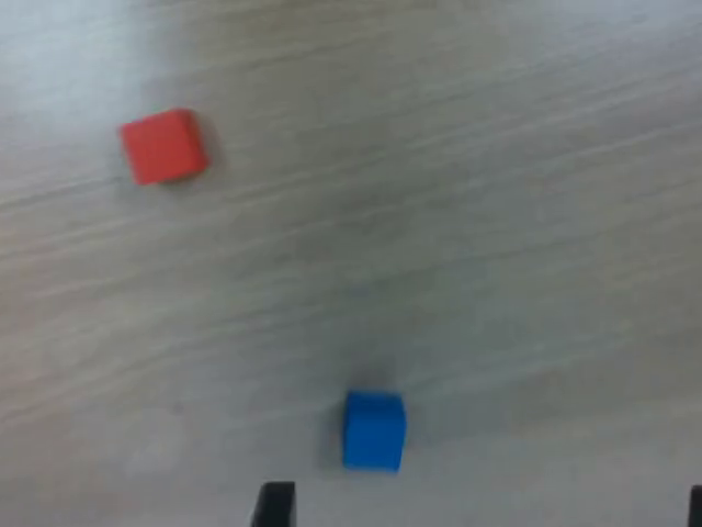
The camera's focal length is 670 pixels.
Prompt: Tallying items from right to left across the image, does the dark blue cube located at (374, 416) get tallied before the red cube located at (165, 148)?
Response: Yes

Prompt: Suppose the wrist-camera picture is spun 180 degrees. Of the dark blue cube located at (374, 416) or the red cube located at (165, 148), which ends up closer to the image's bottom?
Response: The red cube

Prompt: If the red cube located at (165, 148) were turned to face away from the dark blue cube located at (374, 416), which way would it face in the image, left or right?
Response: Left

